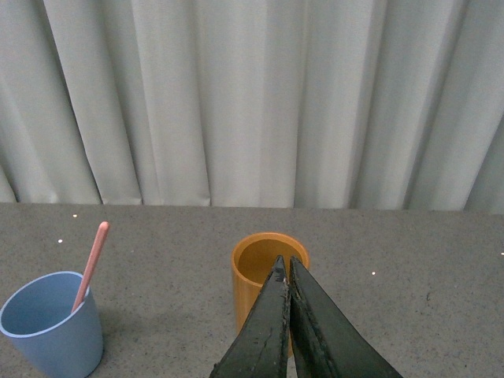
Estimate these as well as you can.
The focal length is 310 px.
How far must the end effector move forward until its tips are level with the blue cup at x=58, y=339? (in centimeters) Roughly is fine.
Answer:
11
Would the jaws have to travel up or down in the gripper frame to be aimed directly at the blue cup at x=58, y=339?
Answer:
down
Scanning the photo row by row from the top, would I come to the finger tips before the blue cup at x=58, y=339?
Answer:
yes
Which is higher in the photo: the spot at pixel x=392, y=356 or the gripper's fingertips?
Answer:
the gripper's fingertips
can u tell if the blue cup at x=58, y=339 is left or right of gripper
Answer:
left
